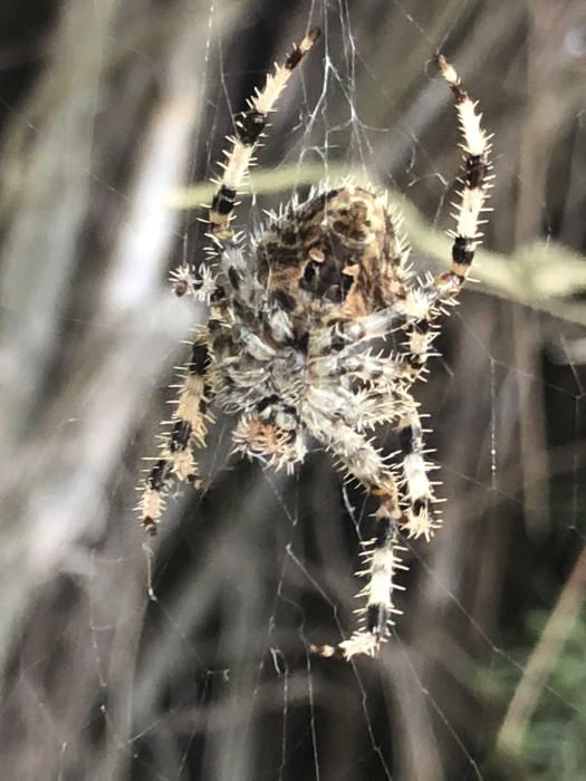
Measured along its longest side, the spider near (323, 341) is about 4.2 centimetres.
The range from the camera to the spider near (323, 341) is 7.9 centimetres.
